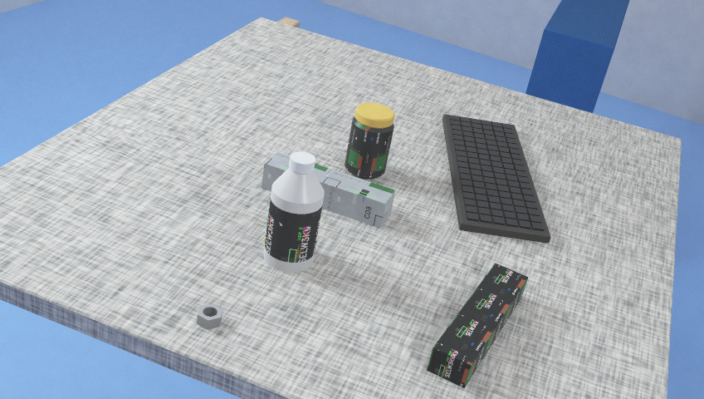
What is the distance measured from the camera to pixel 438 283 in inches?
41.31

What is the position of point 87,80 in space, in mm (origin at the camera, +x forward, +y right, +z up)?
(3297, -1056, 476)

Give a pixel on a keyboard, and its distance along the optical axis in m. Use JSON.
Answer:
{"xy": [492, 180], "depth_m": 1.272}

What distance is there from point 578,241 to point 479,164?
0.212 m

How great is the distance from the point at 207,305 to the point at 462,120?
26.76 inches

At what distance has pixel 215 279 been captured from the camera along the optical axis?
98.5 centimetres

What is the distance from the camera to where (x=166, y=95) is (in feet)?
4.540

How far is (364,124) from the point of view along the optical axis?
120.2 centimetres

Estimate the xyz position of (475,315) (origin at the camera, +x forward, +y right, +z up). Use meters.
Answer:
(0.948, 0.142, -0.133)

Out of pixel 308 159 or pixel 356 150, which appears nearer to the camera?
pixel 308 159

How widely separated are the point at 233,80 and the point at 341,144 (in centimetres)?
27.2

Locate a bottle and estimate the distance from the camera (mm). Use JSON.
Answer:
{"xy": [294, 216], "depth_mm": 978}

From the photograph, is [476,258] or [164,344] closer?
[164,344]

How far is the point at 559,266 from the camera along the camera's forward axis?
112.8 cm

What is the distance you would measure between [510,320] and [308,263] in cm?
25.7

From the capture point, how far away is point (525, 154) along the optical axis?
1408 millimetres

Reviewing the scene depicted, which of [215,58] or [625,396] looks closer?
[625,396]

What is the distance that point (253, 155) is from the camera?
1.255 metres

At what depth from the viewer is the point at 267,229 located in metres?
1.013
